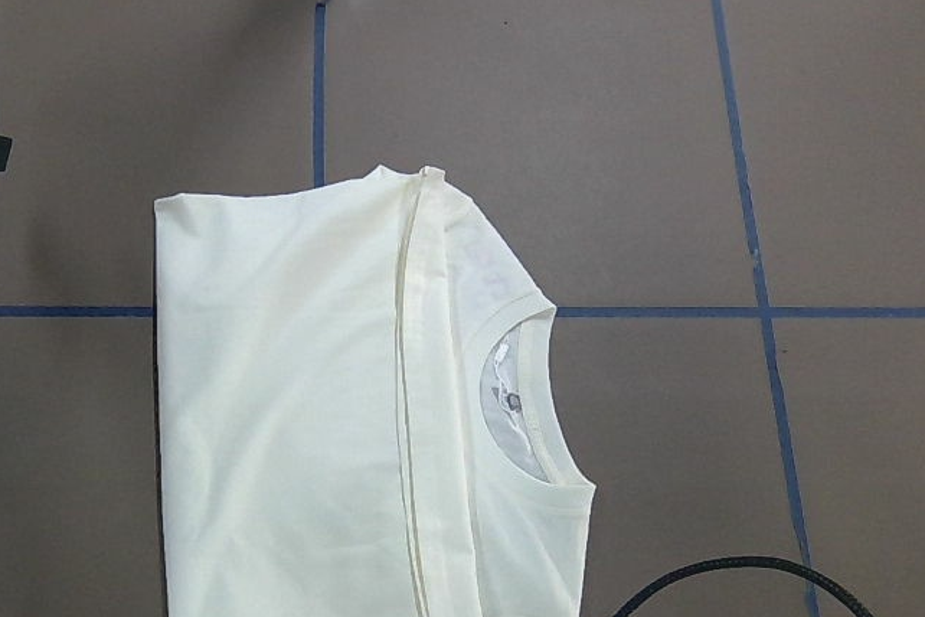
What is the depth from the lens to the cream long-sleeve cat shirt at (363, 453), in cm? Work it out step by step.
Opposite edges: (162, 477), (564, 429)
Real size ≈ 34.0 cm
Size in the image = sqrt((564 - 162)^2 + (477 - 429)^2) = 405 px
Focal length ≈ 1010 px
Depth = focal length * real size / size in the image = 1010 * 34.0 / 405 = 84.8 cm
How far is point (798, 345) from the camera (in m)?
0.89
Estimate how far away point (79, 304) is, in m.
0.90
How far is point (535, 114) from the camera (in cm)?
97.7
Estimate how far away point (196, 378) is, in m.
0.86
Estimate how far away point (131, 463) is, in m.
0.85
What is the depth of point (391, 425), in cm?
85.5
